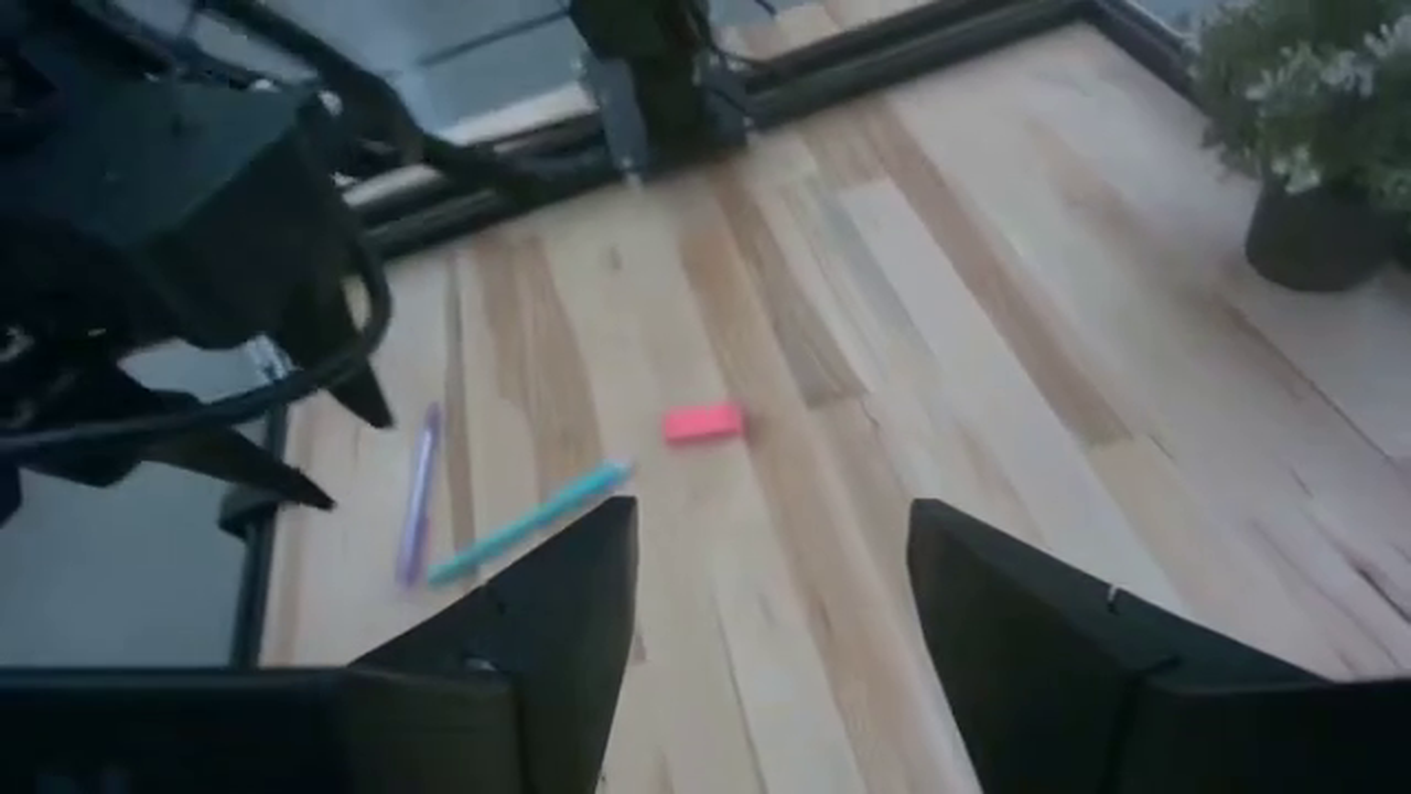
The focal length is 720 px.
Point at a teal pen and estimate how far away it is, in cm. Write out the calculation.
Pixel: (609, 475)
Endpoints: (428, 582), (629, 464)
Size in the image = √((629 − 428)² + (582 − 464)²) = 233 px
True size ≈ 14.2 cm
Distance = focal length × true size / size in the image = 720 × 14.2 / 233 = 43.9 cm
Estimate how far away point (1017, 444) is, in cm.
40.9
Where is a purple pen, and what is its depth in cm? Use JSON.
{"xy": [413, 530], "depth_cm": 45.7}
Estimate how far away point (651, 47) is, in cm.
54.2
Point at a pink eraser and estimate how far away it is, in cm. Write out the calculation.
Pixel: (702, 422)
Endpoints: (662, 428), (742, 417)
Size in the image = √((742 − 662)² + (428 − 417)²) = 81 px
True size ≈ 5.2 cm
Distance = focal length × true size / size in the image = 720 × 5.2 / 81 = 46.2 cm
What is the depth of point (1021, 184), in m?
0.52
